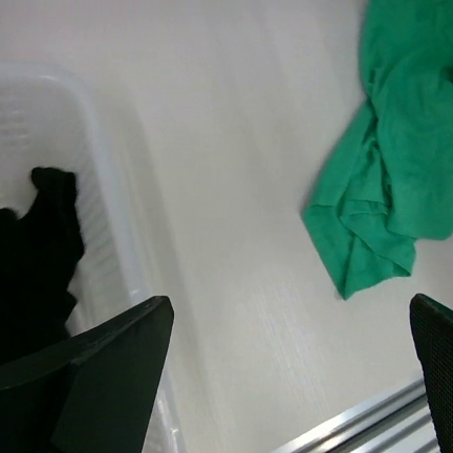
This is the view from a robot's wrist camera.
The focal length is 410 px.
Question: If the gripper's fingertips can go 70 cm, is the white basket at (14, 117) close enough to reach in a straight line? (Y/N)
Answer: Y.

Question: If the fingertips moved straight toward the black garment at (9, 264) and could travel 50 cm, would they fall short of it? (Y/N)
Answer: N.

